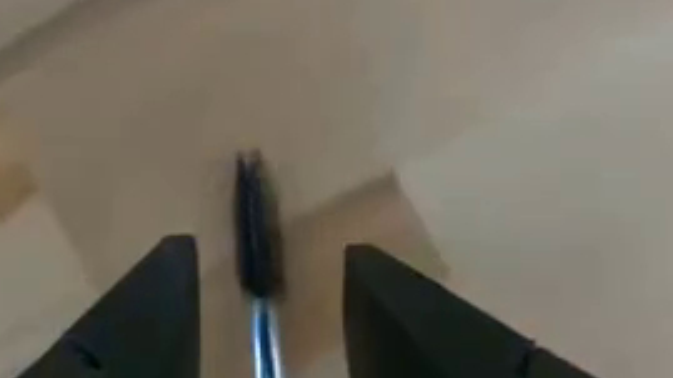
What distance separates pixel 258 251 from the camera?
13.1 centimetres

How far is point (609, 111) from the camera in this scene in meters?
0.140

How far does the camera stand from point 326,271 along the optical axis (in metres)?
0.137

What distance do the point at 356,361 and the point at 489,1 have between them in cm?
6.7

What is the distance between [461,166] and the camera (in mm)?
138

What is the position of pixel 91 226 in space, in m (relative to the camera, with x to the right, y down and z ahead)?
(-0.041, 0.006, 0.131)

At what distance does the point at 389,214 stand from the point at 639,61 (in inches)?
1.88

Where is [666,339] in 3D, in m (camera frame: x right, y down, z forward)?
(0.054, 0.025, 0.147)

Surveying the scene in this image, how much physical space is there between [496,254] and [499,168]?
14 mm

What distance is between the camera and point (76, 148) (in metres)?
0.129

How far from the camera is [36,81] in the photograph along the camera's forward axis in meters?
0.126

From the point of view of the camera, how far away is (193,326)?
0.092 meters

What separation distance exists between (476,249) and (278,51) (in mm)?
46

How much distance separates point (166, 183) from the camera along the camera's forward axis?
0.131 meters

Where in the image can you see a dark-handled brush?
(258, 266)
